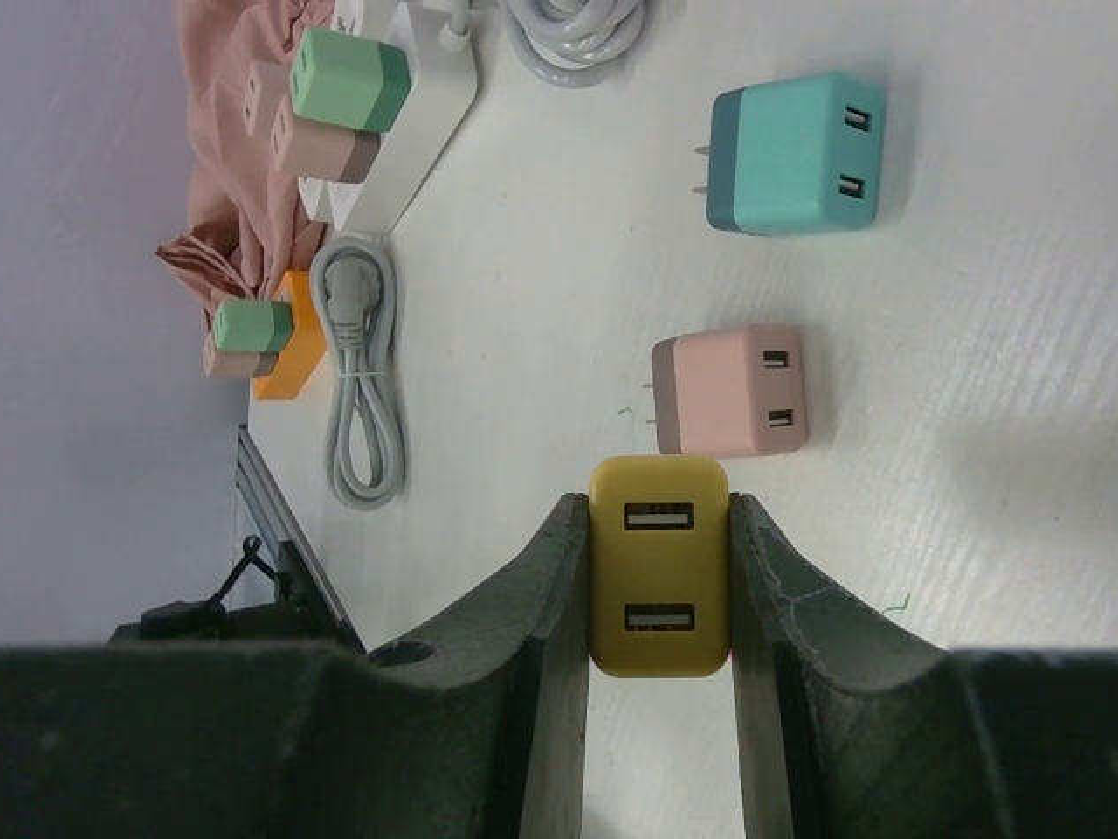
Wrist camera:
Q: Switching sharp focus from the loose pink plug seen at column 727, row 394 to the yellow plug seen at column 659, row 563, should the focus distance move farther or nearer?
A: nearer
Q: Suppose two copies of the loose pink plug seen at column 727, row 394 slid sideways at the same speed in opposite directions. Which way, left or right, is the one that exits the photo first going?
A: right
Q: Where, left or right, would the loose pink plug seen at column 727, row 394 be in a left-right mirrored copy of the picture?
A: left
